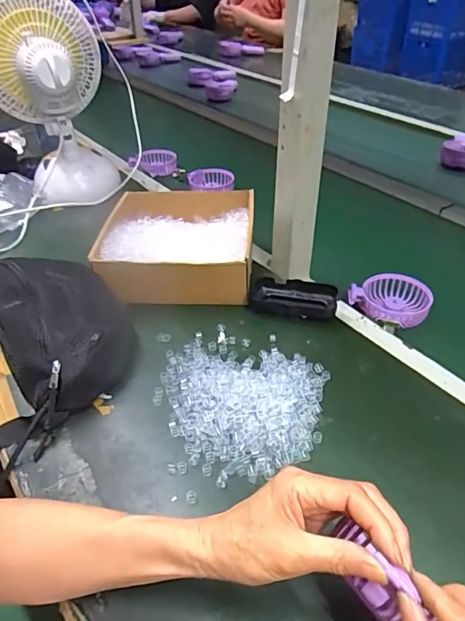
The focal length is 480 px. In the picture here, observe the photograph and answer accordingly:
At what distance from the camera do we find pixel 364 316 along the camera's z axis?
0.622 m

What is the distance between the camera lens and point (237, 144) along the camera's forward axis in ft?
4.553

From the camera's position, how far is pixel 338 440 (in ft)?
1.525

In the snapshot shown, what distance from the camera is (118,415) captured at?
1.646 feet

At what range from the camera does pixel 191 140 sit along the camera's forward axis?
1409 mm

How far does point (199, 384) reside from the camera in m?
0.515

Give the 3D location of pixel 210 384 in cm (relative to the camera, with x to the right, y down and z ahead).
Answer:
(-2.4, 7.9, 51.1)

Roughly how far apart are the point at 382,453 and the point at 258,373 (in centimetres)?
14.6

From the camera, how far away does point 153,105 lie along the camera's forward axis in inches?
58.05

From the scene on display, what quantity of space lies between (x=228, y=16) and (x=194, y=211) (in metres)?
1.813

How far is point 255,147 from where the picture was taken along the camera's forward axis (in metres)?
1.375

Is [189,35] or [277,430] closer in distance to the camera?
[277,430]

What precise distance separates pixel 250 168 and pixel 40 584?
48.71 inches

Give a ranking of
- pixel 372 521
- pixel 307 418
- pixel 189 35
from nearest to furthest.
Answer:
pixel 372 521 → pixel 307 418 → pixel 189 35

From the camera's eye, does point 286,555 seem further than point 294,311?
No

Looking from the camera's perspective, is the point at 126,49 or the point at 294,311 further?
the point at 126,49

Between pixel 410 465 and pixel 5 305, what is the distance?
0.461 metres

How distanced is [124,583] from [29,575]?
67 millimetres

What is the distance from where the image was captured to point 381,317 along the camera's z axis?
62.1cm

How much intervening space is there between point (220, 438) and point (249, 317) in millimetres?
186

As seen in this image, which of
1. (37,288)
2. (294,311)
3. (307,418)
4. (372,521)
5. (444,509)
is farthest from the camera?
(294,311)

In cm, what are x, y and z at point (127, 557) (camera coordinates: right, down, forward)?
(-7.4, 17.3, 33.6)

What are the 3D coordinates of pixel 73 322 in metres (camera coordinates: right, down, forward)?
(-0.174, 0.013, 0.522)
